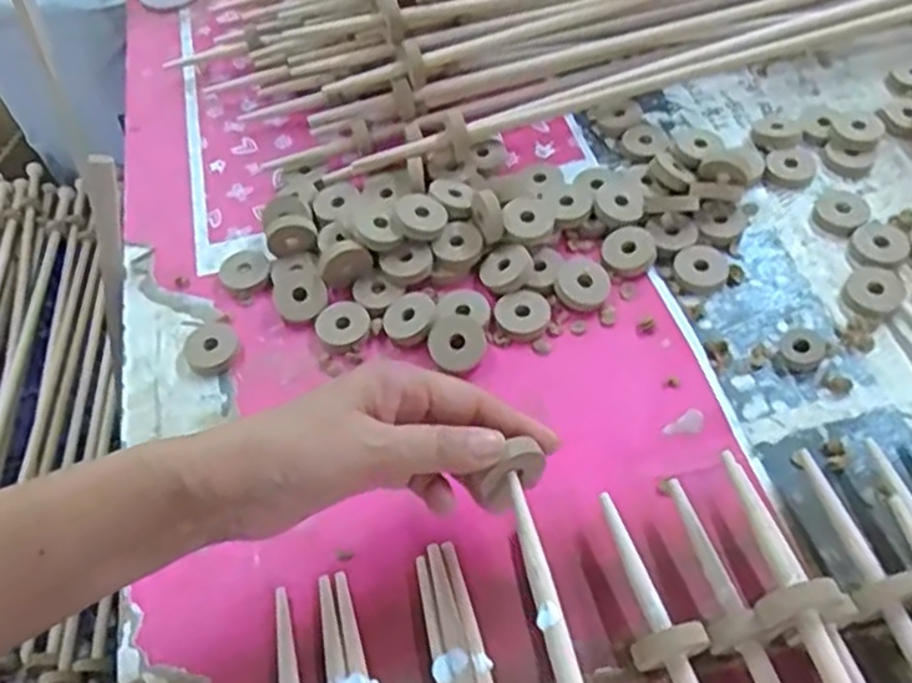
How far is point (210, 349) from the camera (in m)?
0.509
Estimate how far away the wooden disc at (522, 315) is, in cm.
50.6
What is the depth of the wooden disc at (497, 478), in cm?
37.9
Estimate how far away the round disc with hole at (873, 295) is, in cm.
50.1
